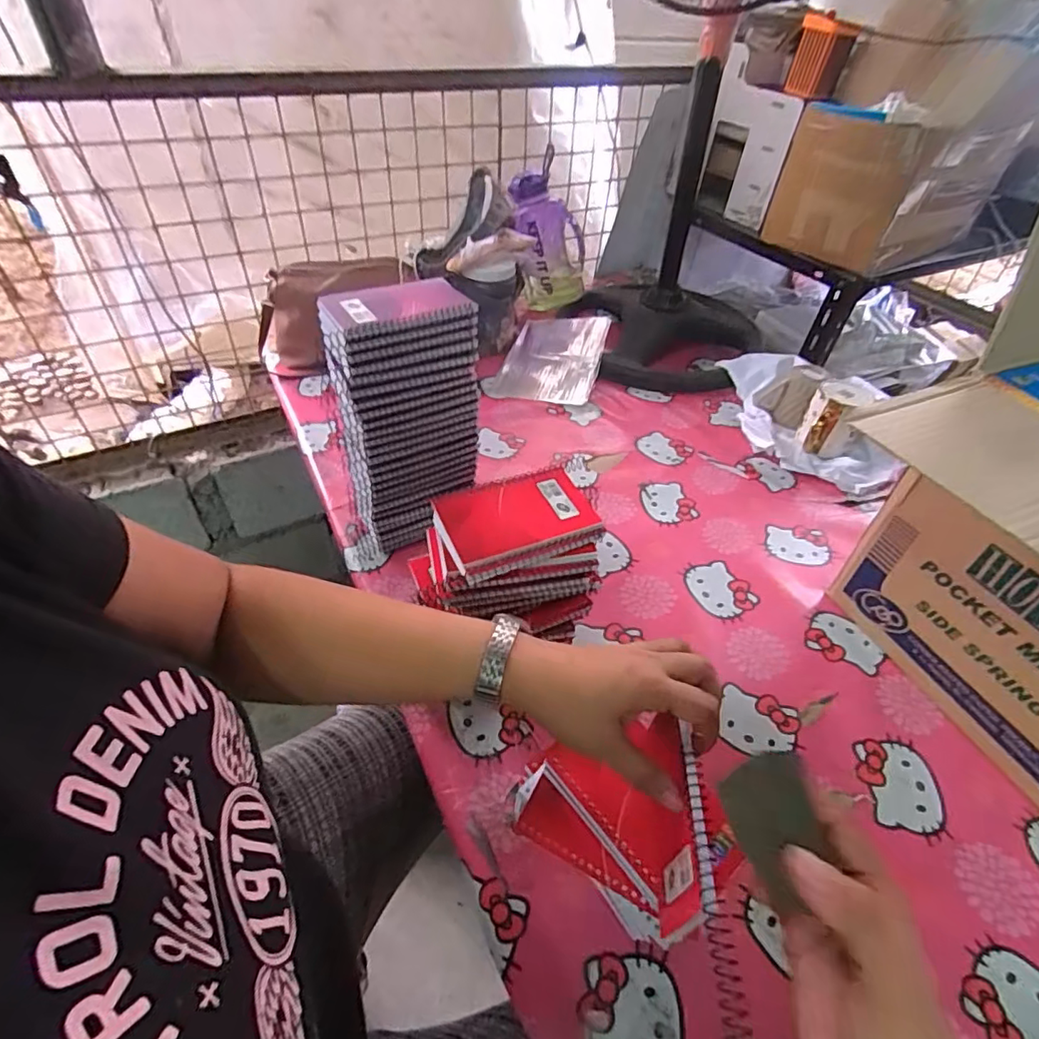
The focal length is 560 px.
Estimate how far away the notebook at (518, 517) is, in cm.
50.0
